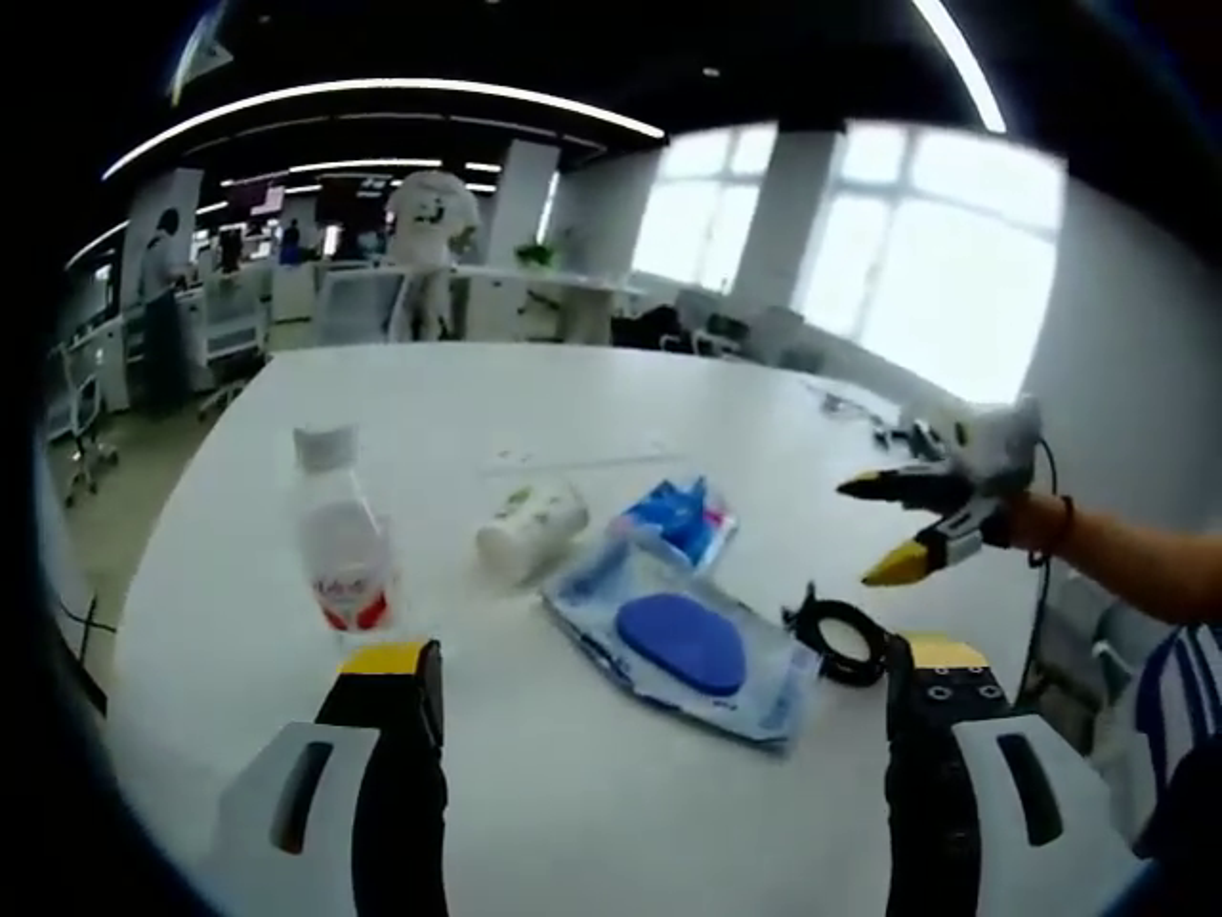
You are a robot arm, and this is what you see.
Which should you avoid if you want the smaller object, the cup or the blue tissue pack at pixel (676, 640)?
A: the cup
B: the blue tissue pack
B: the blue tissue pack
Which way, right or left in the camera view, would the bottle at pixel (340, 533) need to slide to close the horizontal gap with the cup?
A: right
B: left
A: right
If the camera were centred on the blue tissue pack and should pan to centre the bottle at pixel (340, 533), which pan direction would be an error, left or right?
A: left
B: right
B: right
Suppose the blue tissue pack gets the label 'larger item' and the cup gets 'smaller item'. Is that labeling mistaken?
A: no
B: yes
A: no
